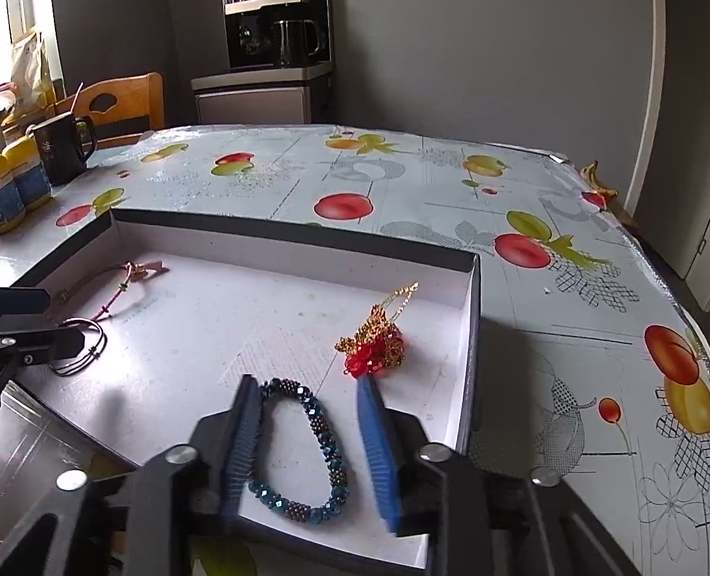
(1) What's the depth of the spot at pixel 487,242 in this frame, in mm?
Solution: 295 mm
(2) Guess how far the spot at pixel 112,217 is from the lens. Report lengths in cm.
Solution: 26.3 cm
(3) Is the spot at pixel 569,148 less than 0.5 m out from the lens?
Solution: Nope
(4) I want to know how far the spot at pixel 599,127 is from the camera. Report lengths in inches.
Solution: 43.3 in
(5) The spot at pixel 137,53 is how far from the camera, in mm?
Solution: 1005 mm
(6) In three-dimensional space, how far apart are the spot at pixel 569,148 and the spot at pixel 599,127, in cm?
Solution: 16.8 cm
